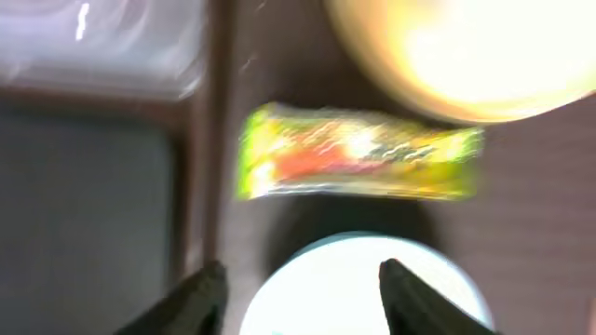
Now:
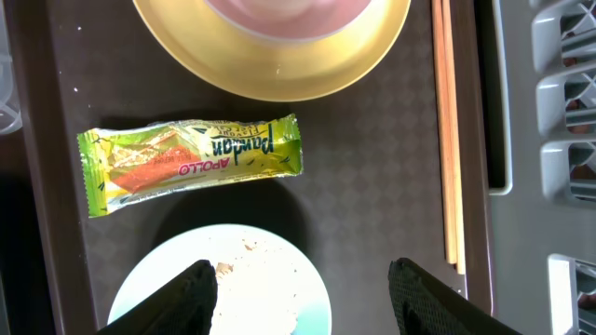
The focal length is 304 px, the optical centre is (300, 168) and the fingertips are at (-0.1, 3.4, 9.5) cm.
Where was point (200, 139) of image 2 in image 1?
[360, 139]
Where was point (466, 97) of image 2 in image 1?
out of view
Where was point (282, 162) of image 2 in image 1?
[447, 180]
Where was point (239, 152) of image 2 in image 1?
[398, 161]
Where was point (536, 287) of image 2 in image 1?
out of view
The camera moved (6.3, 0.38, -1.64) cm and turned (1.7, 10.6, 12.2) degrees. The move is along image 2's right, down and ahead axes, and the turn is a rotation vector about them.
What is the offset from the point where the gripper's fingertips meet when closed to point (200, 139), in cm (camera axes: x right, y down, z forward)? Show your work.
Match in image 1: (360, 139)
Lens distortion: small
Corrected for the turn = (360, 139) rotated by (-1.7, -10.6, -12.2) degrees = (297, 143)
Shift in x = 297 - 200 = 97 px
Pixels from centre = 297 - 300 = -3 px
Depth = (focal length * move right - pixels from centre * move ahead) / shift = (304 * 6.3 - (-3) * (-1.64)) / 97 = (1915.2 - 4.92) / 97 = 1910.28 / 97 = 19.7 cm
Right of the camera = (x - centre x) * depth / focal length = (200 - 300) * 19.7 / 304 = -6.5 cm
Down from the camera = (y - centre y) * depth / focal length = (139 - 168) * 19.7 / 304 = -1.9 cm
Offset = (right, down, depth) - fingertips = (-6.5, -1.9, 19.7) - (-0.1, 3.4, 9.5) = (-6.4, -5.3, 10.2) cm
If I closed now, would that point be between the fingertips? no
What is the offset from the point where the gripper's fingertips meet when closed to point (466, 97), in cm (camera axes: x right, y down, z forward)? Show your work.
Match in image 1: out of view, so can't triangulate
Estimated depth ≈ 22.7 cm
Right of the camera = (x - centre x) * depth / focal length = (466 - 300) * 22.7 / 304 = 12.4 cm
Down from the camera = (y - centre y) * depth / focal length = (97 - 168) * 22.7 / 304 = -5.3 cm
Offset = (right, down, depth) - fingertips = (12.4, -5.3, 22.7) - (-0.1, 3.4, 9.5) = (12.5, -8.7, 13.2) cm
If I closed now, would that point be between the fingertips? no
